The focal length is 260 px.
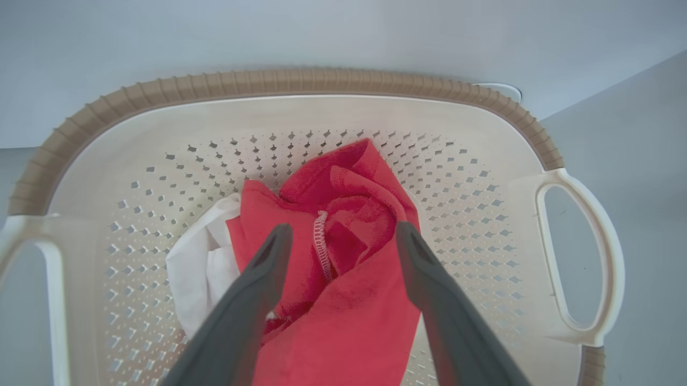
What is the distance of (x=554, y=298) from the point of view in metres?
0.14

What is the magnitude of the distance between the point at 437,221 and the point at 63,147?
0.24 metres

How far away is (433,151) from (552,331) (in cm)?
13.2

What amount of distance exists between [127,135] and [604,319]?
251 millimetres

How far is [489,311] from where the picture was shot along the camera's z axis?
18.1 centimetres

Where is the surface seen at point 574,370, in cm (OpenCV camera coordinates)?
(12.5, 8.9, 13.4)

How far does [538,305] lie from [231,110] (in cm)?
21.2

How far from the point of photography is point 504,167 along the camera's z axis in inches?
6.39

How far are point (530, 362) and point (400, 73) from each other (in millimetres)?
190

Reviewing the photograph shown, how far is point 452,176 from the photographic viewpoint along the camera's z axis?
19.3 cm

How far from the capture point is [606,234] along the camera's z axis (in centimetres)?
11.8

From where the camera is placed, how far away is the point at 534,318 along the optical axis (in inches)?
6.08

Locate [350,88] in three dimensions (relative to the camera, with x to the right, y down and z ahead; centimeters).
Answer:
(0.4, -6.5, 14.3)

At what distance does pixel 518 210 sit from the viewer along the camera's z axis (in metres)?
0.16

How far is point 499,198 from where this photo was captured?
171 millimetres

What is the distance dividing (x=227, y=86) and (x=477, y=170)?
163 millimetres

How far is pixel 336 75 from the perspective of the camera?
14.1cm

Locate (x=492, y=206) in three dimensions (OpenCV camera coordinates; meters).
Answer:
(0.101, 0.000, 0.176)
